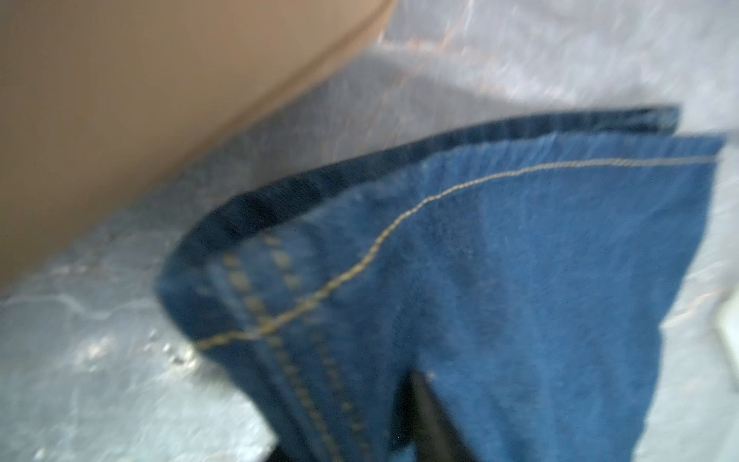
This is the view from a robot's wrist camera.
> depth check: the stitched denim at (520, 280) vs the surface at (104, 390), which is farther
The stitched denim at (520, 280)
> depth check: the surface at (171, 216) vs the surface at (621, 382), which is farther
The surface at (621, 382)
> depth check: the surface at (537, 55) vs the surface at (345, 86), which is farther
The surface at (537, 55)
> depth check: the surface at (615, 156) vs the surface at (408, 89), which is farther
The surface at (615, 156)
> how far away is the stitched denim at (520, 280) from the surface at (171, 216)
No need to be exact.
Approx. 134 mm
